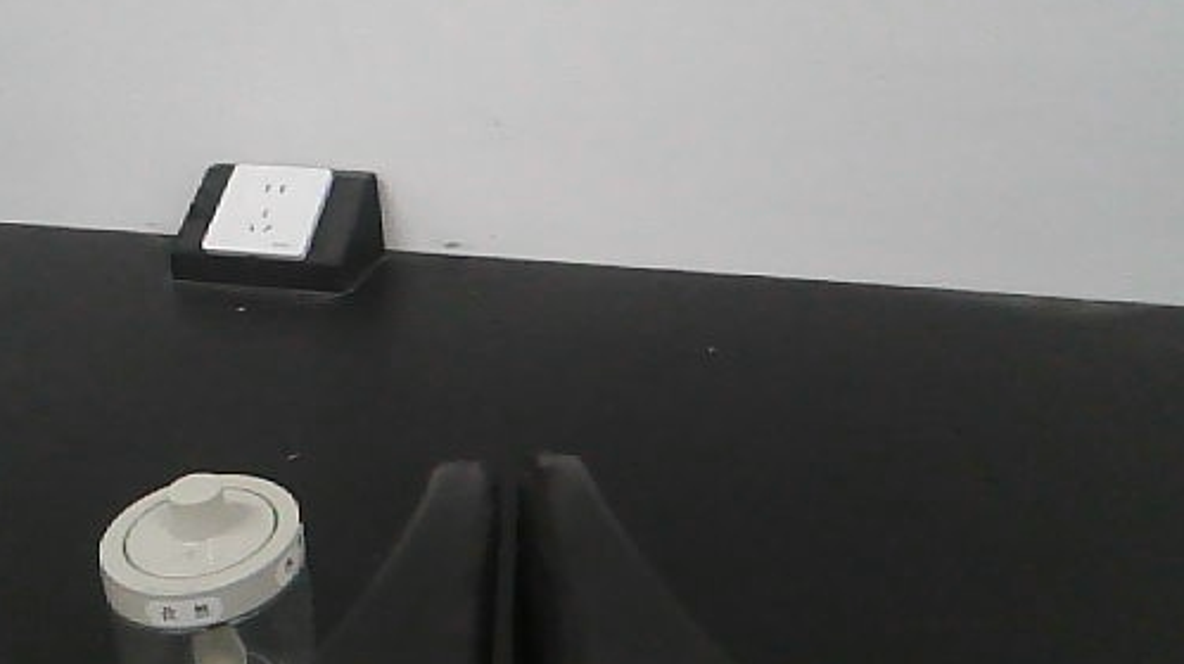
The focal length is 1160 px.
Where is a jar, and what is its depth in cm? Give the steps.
Pixel: (202, 563)
Edges: (112, 621), (310, 582)
Size in pixels = sqrt((310 - 112)^2 + (621 - 582)^2) = 202 px
Real size: about 7.7 cm
Distance = focal length * real size / size in pixels = 1160 * 7.7 / 202 = 44.2 cm
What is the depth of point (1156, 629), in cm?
51.3
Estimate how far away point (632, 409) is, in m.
0.703
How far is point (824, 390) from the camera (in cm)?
71.6
